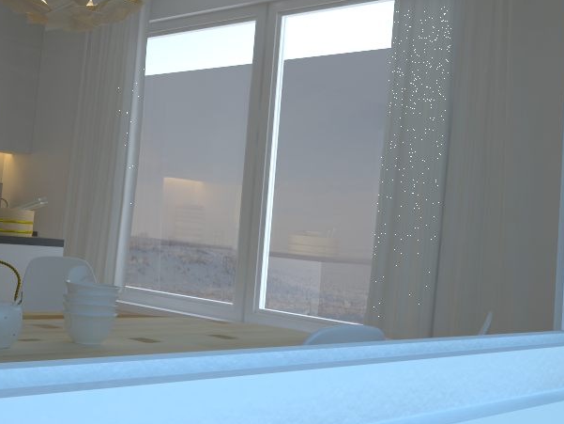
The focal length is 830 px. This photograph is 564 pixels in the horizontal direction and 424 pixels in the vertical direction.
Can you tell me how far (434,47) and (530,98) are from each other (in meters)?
0.53

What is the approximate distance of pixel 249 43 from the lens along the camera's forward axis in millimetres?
5102

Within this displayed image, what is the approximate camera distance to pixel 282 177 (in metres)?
4.85

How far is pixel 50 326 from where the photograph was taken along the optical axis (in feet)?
8.14

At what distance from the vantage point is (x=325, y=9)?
4.74 m

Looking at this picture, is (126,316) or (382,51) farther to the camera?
(382,51)

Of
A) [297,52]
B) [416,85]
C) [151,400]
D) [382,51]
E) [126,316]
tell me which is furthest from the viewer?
[297,52]

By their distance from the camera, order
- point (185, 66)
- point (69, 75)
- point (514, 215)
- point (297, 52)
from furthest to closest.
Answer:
point (69, 75) → point (185, 66) → point (297, 52) → point (514, 215)

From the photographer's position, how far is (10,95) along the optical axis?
6.23 metres

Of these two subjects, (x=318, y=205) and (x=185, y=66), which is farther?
(x=185, y=66)

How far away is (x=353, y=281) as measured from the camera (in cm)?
448

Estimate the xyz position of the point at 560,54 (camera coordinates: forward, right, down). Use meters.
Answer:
(3.76, 1.23, -0.70)

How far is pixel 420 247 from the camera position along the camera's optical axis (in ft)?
13.1

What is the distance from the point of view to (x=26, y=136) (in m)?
6.36

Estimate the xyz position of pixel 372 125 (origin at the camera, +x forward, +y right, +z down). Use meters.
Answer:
(4.48, 0.48, -0.46)

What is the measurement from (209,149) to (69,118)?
4.72 feet

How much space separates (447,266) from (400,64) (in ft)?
3.43

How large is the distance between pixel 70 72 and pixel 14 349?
4467 mm

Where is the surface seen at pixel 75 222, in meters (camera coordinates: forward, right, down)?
(5.77, -1.45, 0.07)

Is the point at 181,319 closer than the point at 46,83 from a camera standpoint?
Yes

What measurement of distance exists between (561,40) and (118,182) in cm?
299

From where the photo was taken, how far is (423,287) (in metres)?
3.97

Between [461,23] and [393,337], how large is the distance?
5.01 feet
